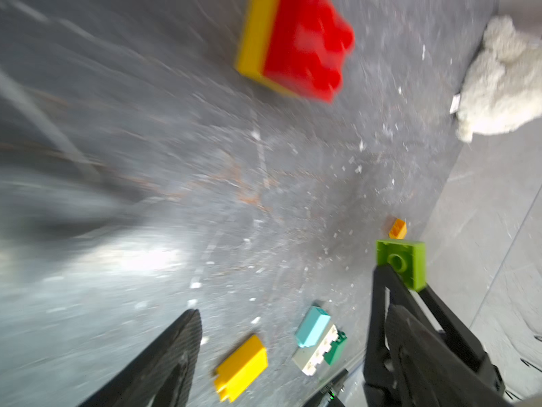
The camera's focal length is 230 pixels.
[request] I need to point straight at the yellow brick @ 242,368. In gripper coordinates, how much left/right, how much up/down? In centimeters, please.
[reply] left 4.2cm; down 11.2cm
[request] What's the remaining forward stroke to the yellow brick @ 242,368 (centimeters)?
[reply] 4.3cm
